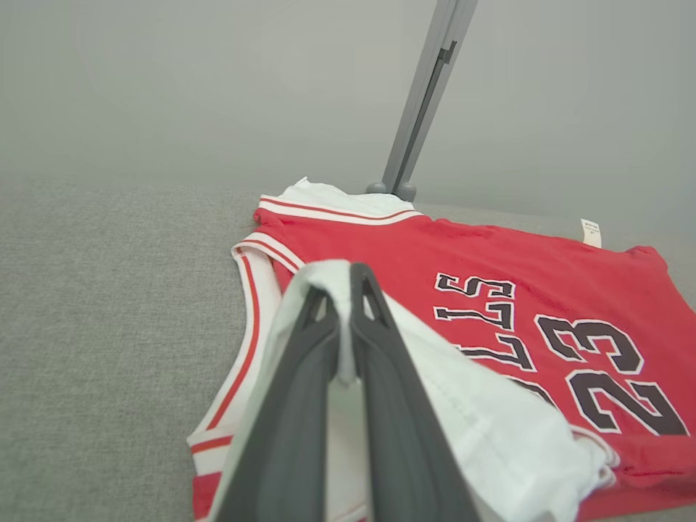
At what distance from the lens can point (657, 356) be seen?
0.260m

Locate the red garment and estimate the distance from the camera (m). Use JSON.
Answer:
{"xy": [507, 253], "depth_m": 0.326}

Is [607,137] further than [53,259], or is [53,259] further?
[607,137]

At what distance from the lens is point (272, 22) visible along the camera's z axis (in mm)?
489

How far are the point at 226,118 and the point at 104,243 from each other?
1.265 feet

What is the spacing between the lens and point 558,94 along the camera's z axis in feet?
2.060

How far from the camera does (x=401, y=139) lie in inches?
24.96

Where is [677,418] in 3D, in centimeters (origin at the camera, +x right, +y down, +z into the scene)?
(21.4, 10.3, 21.9)

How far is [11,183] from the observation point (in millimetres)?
298

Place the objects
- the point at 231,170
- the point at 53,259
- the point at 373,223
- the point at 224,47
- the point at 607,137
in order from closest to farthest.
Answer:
the point at 53,259
the point at 373,223
the point at 224,47
the point at 231,170
the point at 607,137

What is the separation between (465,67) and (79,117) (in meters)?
0.623

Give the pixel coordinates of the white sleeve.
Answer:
[470, 428]

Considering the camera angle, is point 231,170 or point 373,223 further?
point 231,170

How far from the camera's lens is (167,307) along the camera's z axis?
0.216 metres

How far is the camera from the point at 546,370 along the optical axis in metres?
0.229

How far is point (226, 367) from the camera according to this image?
19.3 cm

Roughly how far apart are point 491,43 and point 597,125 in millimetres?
305

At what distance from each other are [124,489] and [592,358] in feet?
0.932

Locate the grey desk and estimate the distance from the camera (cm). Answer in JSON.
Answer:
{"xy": [72, 304], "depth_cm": 20.5}

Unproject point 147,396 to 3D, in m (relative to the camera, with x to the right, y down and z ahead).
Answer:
(-0.097, 0.066, 0.173)
